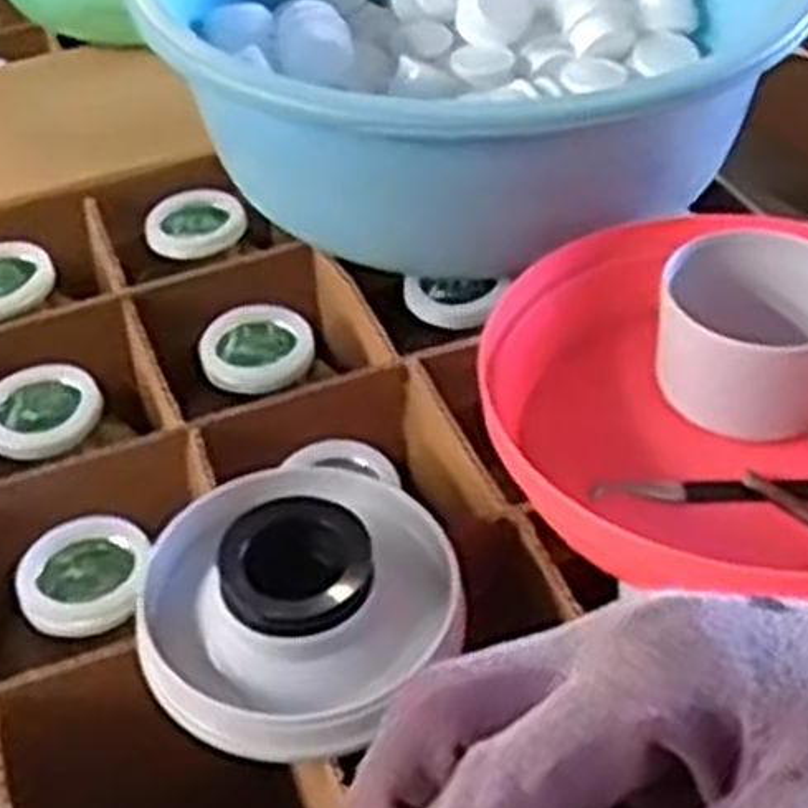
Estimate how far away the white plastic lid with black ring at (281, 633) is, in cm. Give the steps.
Endpoints: (136, 615), (466, 615)
True size ≈ 13.1 cm
Size in the image = 466 − 136 = 330 px
Focal length ≈ 1320 px
Depth = focal length × true size / size in the image = 1320 × 13.1 / 330 = 52.4 cm
